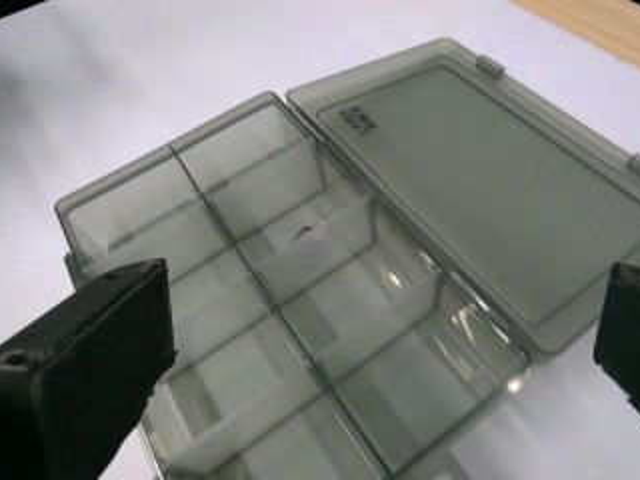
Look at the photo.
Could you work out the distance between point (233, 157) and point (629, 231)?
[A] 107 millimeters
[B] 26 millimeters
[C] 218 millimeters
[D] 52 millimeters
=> C
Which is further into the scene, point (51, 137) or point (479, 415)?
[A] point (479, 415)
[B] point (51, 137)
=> B
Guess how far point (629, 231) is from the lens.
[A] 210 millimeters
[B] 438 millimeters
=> A
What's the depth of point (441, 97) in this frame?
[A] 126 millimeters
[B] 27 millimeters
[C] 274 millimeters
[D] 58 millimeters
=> C
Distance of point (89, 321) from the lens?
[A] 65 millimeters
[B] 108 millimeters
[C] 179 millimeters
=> A
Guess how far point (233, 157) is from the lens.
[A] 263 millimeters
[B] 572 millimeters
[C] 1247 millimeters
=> A
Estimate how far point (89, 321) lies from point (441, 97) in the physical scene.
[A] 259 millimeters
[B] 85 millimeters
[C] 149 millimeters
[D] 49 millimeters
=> A
